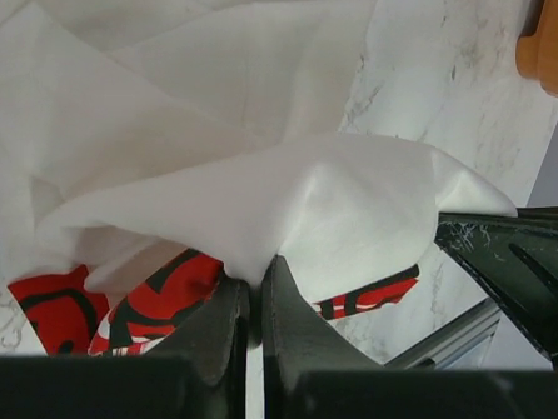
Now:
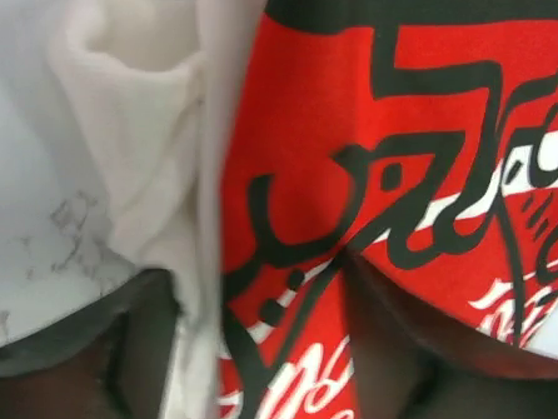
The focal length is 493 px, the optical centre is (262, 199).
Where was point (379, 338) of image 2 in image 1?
on the gripper
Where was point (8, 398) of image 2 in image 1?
on the gripper
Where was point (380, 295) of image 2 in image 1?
on the gripper
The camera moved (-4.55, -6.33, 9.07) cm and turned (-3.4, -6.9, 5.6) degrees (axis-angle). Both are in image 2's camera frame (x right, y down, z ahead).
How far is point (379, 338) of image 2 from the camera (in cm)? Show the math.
Match in image 1: it moves with the camera, so can't triangulate
Depth ≈ 10.5 cm
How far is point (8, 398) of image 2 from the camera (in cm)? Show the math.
Match in image 1: it moves with the camera, so can't triangulate
Depth ≈ 5.3 cm
